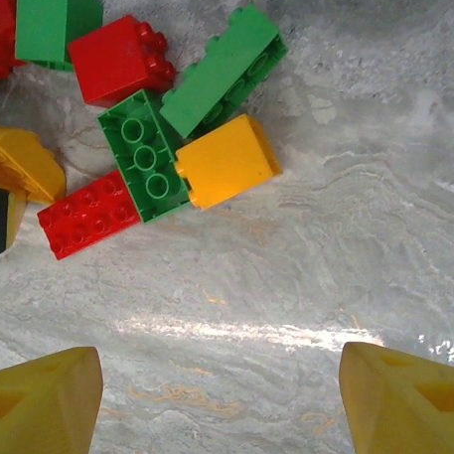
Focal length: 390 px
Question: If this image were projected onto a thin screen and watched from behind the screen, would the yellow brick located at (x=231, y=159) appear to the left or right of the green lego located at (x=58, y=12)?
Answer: Left

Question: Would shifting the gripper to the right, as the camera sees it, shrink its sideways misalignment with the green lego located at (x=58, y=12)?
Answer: No

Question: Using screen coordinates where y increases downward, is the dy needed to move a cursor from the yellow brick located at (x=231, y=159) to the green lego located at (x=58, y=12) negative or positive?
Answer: Negative

